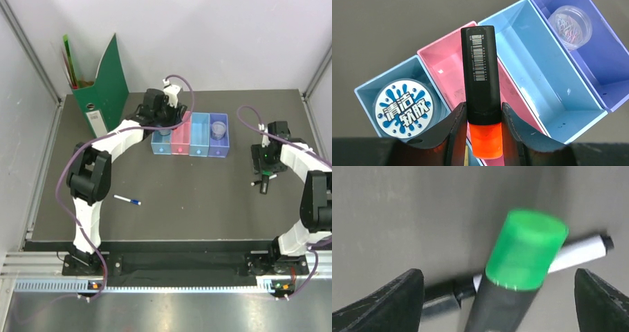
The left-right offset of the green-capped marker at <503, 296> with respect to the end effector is 0.2 centimeters right.
